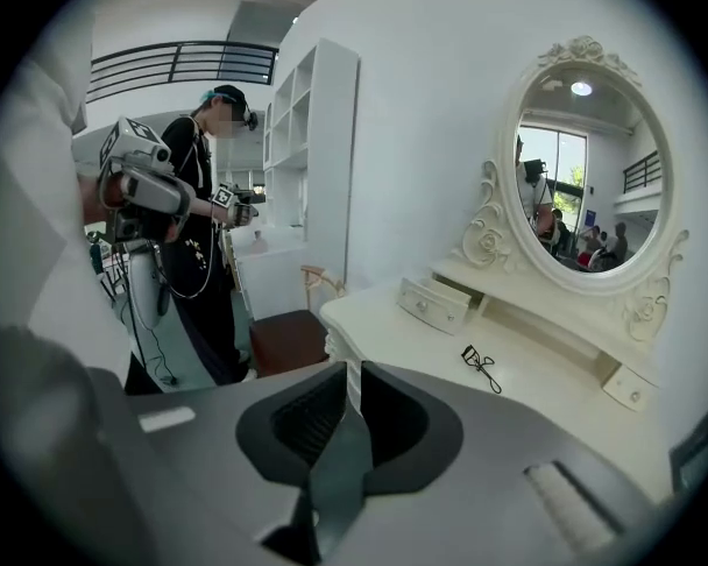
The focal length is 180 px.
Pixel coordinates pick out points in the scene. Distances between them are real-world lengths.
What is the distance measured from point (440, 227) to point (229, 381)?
4.200 feet

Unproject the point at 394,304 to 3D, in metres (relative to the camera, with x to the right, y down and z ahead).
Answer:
(0.109, 0.059, 0.467)

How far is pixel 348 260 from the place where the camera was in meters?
1.091

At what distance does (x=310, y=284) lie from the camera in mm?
864

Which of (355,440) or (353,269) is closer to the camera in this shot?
(355,440)

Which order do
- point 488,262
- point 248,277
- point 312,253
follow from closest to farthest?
1. point 488,262
2. point 248,277
3. point 312,253

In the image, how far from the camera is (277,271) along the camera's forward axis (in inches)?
33.44

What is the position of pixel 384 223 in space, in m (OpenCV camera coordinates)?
(0.146, -0.286, 0.802)

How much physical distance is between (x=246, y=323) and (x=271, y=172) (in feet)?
4.250

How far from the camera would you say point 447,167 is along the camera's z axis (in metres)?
0.505

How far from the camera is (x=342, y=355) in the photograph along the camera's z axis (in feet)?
1.404

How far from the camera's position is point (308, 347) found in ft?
2.472

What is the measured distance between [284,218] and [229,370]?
1227 mm

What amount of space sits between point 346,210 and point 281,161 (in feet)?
2.088

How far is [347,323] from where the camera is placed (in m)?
0.388

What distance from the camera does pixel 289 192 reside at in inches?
53.62

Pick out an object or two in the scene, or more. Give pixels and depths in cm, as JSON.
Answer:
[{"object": "curler", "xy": [482, 366], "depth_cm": 28.0}]

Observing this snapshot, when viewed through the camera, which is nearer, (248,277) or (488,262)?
(488,262)
